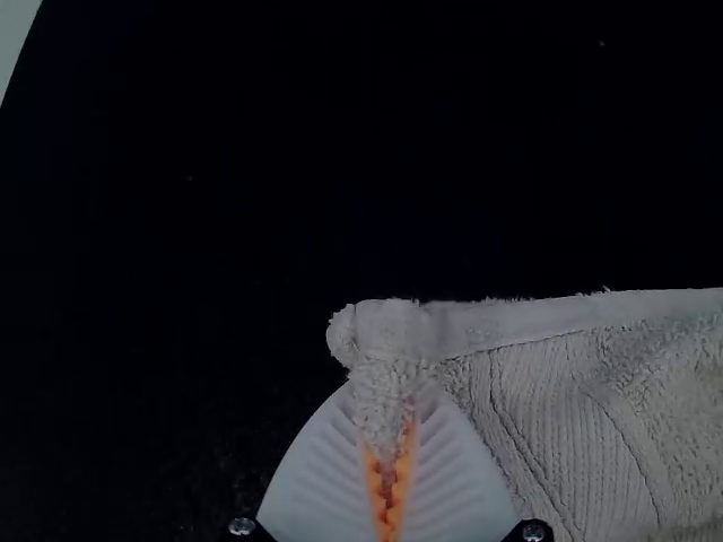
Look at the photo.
- Check if the surface at (236, 504) is closer to camera than the surface at (542, 341).
A) Yes B) No
- B
- Any idea how far the surface at (485, 350) is from the surface at (238, 464)?
A) 10.0 cm B) 5.7 cm
- A
- Depth of the surface at (485, 350) from the viewer?
A) 4.3 cm B) 6.6 cm C) 10.3 cm D) 16.0 cm
- D
- Tell me the distance from the viewpoint to the surface at (238, 464).
A) 20.3 cm B) 33.9 cm
- A
- Is the distance from the camera to the surface at (546, 388) greater than the distance to the surface at (311, 410)?
A) Yes B) No
- B
- distance camera the surface at (329, 387)
A) 44.5 cm B) 20.6 cm
- B
- Distance of the surface at (542, 341) relative to the surface at (546, 388)?
- 1.3 cm
